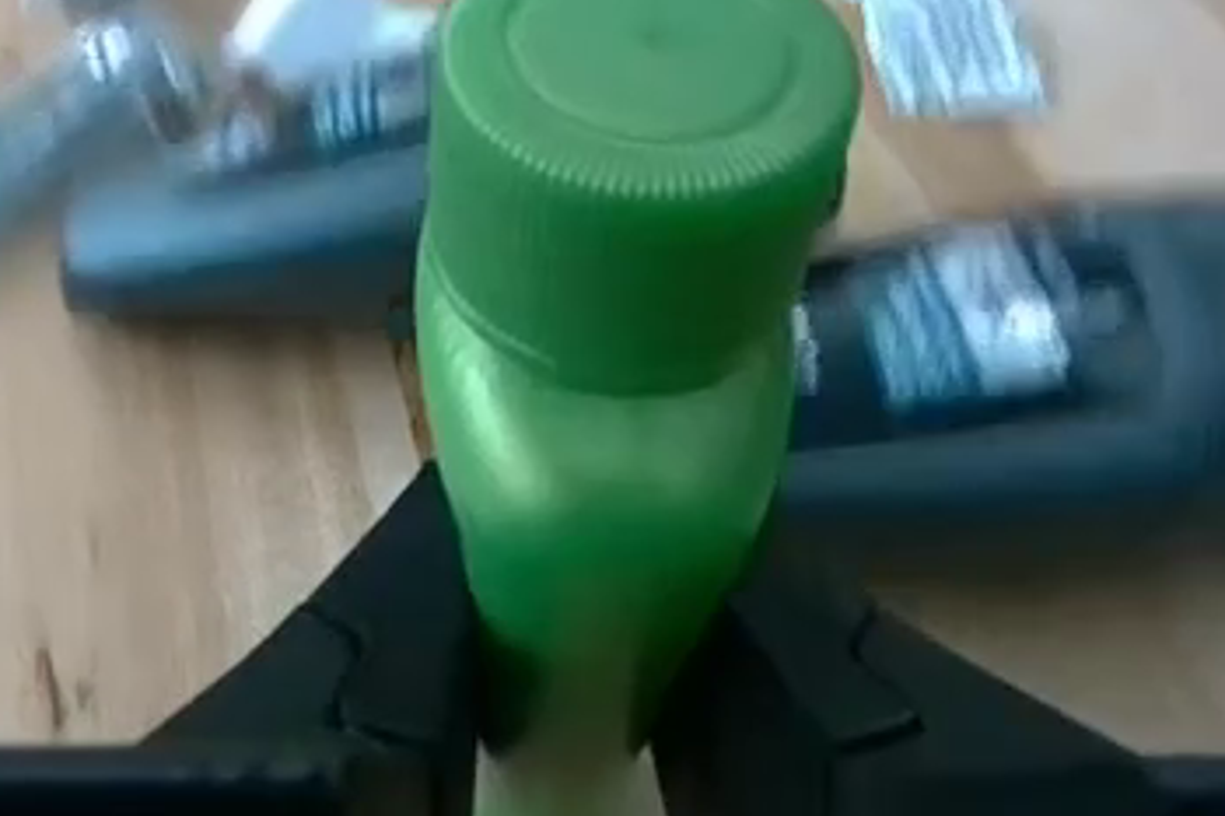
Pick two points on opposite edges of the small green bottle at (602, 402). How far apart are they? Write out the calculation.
True size ≈ 2.2 cm
Edge pixels: (426, 379), (787, 427)
Apparent size = √((787 - 426)² + (427 - 379)²) = 364 px
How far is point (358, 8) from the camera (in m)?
0.221
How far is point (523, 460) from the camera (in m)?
0.065
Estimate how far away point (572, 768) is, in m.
0.092
